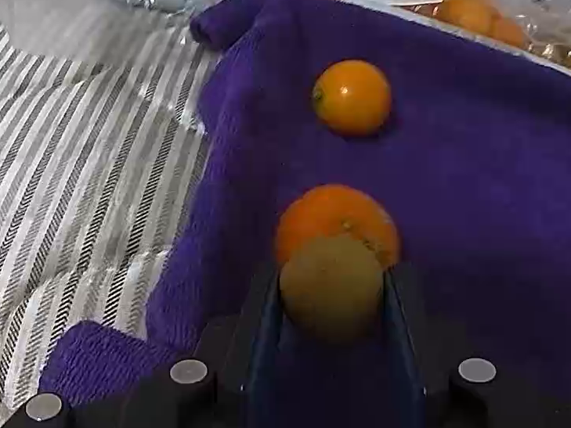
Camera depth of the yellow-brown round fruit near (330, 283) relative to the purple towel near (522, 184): closer.
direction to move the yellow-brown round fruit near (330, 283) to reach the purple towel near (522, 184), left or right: right
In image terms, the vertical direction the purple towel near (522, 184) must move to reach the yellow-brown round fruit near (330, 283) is down.
